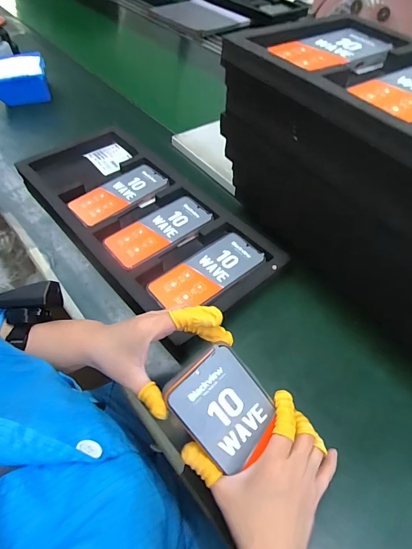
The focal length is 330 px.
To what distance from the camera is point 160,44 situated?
116.4 cm

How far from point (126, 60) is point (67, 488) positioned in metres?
1.36

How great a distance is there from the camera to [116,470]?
0.853ft

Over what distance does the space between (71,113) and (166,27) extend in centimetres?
65.4

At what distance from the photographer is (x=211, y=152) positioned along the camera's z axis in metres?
0.67

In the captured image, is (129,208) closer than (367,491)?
No

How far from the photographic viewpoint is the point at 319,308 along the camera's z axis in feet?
1.52

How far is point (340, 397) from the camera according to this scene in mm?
402

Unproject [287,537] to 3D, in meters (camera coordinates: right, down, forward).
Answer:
(0.063, 0.204, 0.258)

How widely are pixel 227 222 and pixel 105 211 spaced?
20.7cm

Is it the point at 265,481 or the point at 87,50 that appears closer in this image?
the point at 265,481

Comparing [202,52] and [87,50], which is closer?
[202,52]

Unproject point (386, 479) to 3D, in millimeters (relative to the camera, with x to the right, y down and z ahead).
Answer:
(194, 221, 358)

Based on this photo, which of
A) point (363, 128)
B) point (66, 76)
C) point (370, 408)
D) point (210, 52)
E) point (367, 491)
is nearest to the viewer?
point (363, 128)

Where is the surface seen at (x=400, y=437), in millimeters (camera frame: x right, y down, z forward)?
(222, 187, 380)

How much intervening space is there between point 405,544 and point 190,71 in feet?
4.02

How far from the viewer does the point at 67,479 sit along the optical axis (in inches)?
9.18

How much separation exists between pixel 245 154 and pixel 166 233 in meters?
0.17

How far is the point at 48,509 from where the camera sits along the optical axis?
0.689 feet

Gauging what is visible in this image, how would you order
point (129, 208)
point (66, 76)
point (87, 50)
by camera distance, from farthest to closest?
point (87, 50) → point (66, 76) → point (129, 208)

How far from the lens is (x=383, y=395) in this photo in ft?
1.32

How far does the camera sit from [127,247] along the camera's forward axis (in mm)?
516

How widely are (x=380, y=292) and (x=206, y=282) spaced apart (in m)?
0.22
